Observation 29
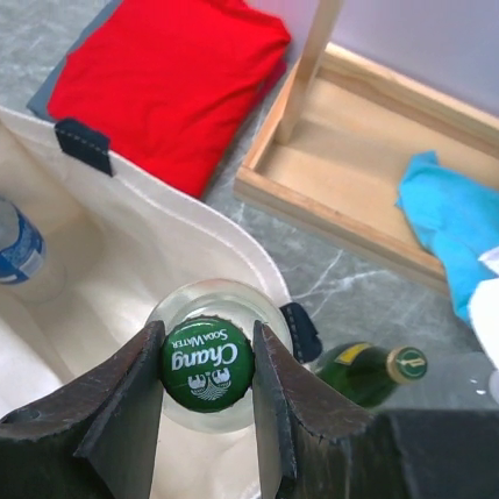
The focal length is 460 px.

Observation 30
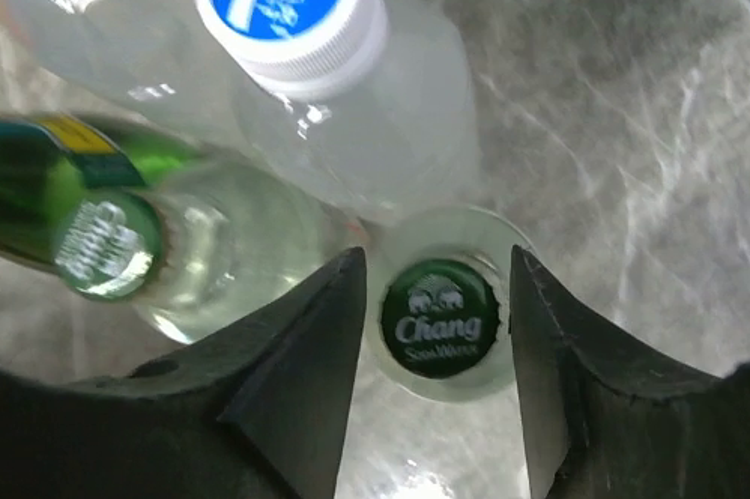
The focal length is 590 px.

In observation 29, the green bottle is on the right.
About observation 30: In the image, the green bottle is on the left.
